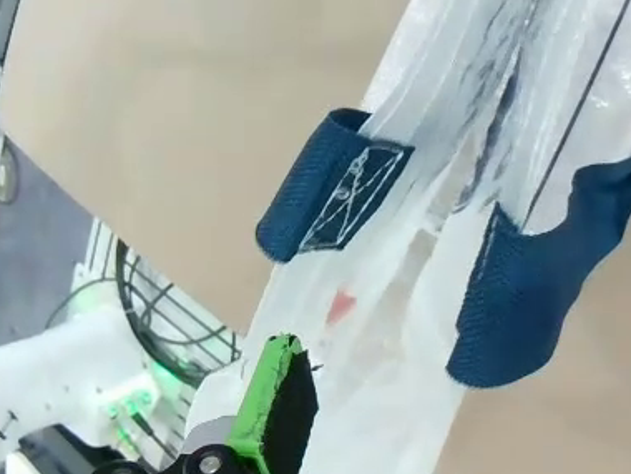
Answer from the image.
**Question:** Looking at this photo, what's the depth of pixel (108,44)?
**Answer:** 0.545 m

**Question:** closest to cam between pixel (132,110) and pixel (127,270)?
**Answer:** Pixel (132,110)

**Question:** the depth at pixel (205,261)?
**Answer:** 0.494 m

